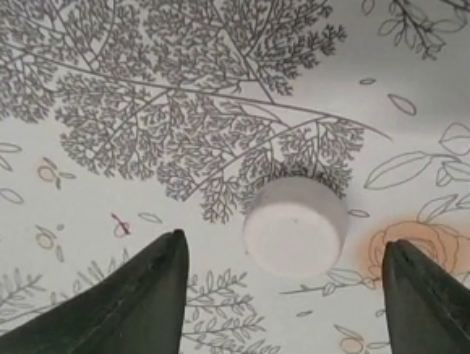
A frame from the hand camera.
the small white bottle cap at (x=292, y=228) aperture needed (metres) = 0.029
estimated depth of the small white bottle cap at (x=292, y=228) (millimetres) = 184
